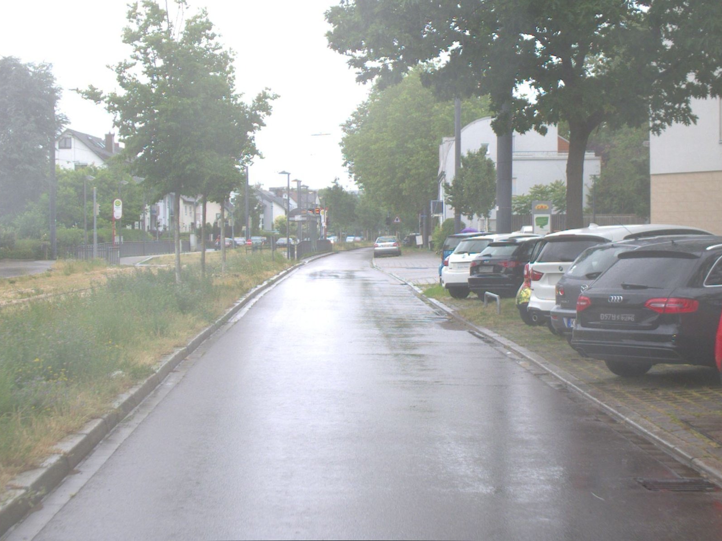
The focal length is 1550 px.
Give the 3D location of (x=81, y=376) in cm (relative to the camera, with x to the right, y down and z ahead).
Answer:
(-240, 90, 1324)

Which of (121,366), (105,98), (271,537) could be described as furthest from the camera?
(105,98)

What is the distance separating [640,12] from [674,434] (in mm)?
20783

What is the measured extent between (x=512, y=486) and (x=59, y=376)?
4.75m

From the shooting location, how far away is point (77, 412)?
11.3 m

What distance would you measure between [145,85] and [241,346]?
9.13 m

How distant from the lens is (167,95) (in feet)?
95.0

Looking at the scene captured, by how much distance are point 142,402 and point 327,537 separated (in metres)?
5.51

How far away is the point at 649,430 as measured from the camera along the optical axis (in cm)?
1258

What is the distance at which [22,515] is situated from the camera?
317 inches

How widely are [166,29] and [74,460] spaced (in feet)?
68.4

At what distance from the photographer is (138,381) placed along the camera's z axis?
14.2 metres

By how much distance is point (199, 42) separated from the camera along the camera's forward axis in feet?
97.2

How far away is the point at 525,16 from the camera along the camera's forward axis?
2669 cm

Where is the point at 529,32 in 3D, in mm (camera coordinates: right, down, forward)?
(2889, -4069, 26616)

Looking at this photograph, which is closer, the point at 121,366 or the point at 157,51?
the point at 121,366

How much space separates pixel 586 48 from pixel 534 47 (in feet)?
5.59

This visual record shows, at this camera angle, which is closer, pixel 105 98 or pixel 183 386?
pixel 183 386

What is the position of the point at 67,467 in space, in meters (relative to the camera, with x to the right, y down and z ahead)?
(-1.76, 1.18, 9.24)

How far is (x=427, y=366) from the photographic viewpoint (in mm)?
18019

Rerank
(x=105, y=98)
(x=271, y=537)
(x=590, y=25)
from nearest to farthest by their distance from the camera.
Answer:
1. (x=271, y=537)
2. (x=590, y=25)
3. (x=105, y=98)

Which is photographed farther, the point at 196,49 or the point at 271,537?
the point at 196,49

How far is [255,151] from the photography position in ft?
119
